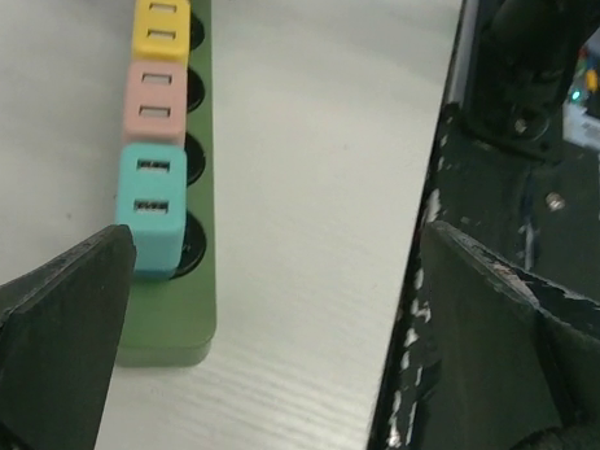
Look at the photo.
Q1. I'm aiming for the teal plug located at (152,208): left or right from here?
A1. Relative to my fingers, the teal plug located at (152,208) is on my left.

Q2. Still short of the teal plug located at (152,208) after the jaws advance 0.018 meters straight ahead?
A2. yes

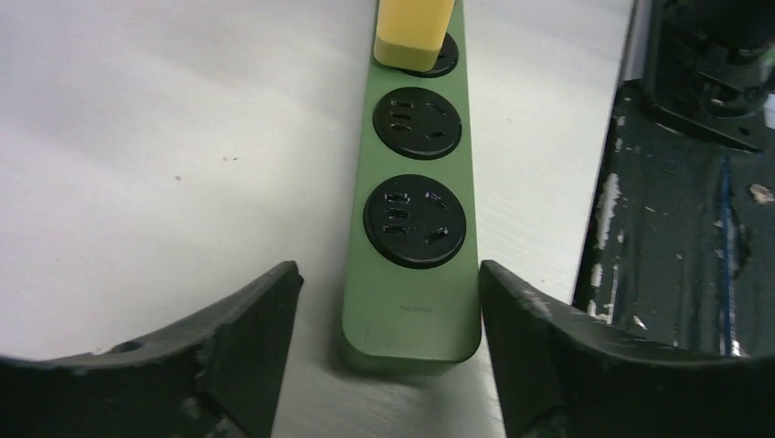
Q3. I'm aiming for the yellow plug located at (413,32): left or right from here?
A3. Relative to my fingers, the yellow plug located at (413,32) is on my right.

Q4. Still short of the yellow plug located at (413,32) after the jaws advance 0.11 meters straight ahead?
A4. no

